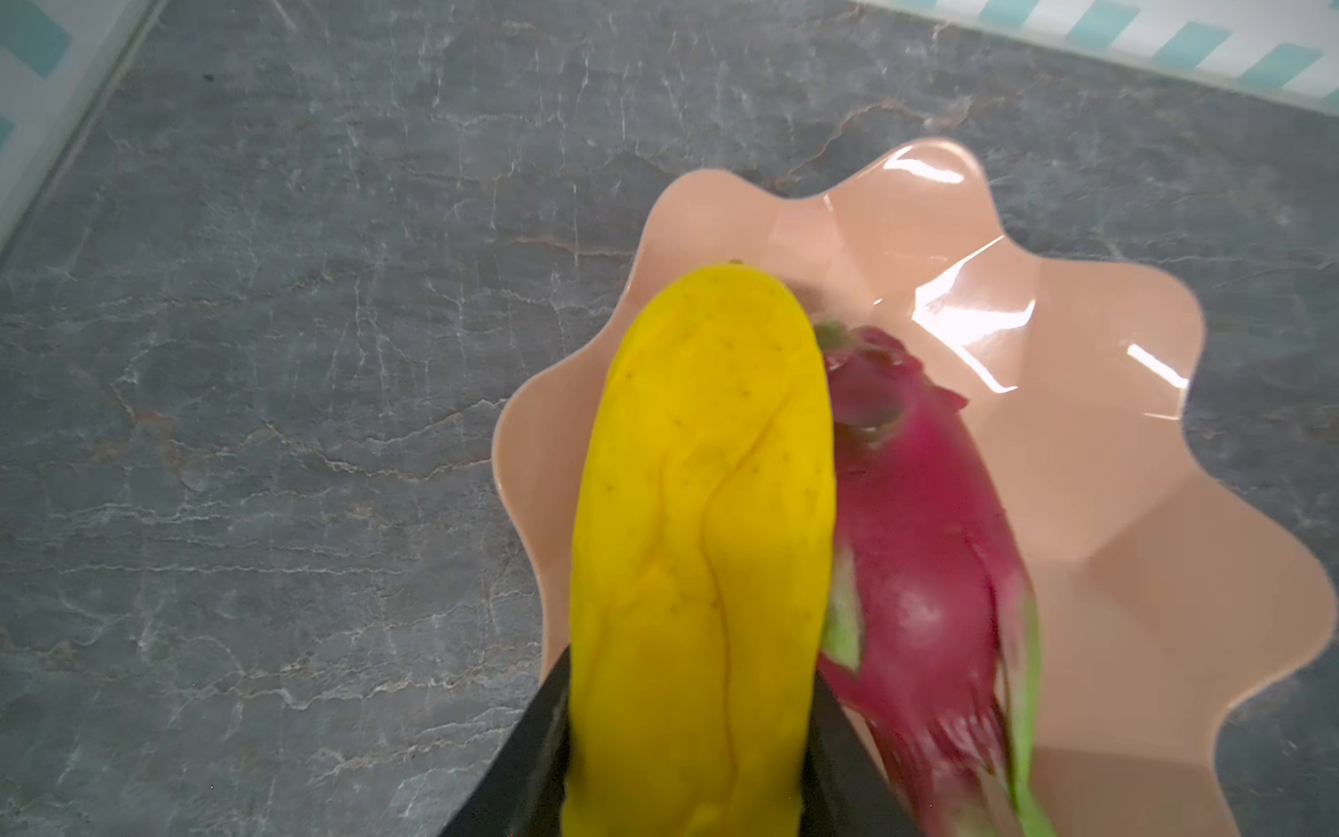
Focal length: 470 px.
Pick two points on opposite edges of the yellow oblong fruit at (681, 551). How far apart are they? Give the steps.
Actual size ≈ 4.2 cm
Endpoints: (571, 547), (831, 557)
Apparent size = √((831 - 571)² + (557 - 547)²) = 260 px
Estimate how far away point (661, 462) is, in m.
0.07
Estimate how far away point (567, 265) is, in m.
0.23
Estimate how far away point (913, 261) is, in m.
0.19
